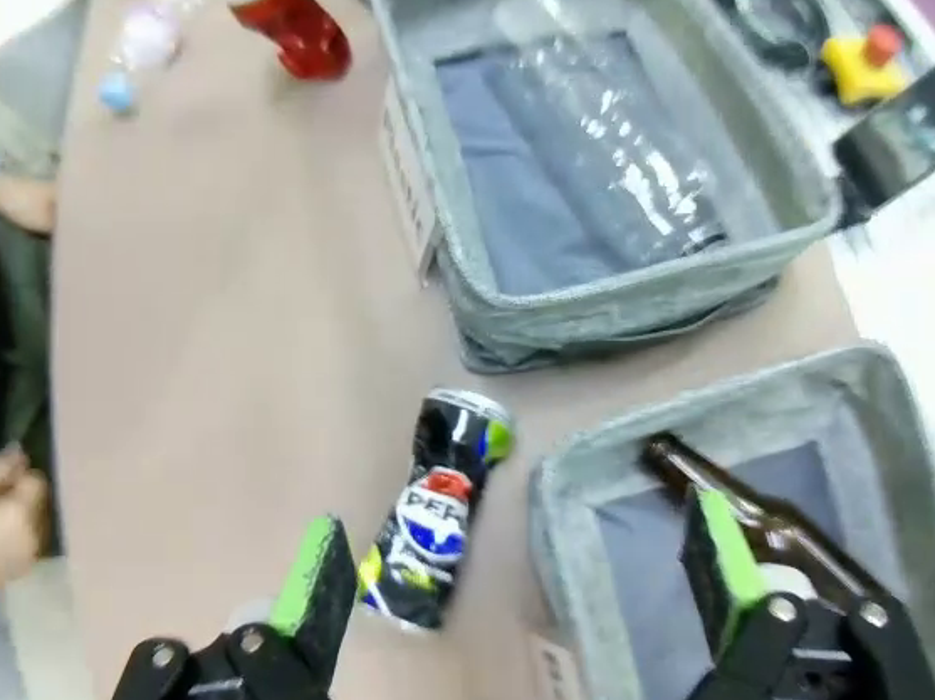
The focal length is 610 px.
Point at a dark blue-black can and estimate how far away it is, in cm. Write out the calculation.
Location: (433, 511)
Opposite edges: (394, 617), (478, 396)
Size in pixels = √((478 − 394)² + (617 − 396)²) = 236 px
Physical size ≈ 12.5 cm
Depth = focal length × physical size / size in pixels = 610 × 12.5 / 236 = 32.3 cm
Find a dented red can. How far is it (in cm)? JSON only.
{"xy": [286, 15], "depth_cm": 36.7}
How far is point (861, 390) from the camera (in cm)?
29.5
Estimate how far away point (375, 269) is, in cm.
40.7
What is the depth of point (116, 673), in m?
0.358
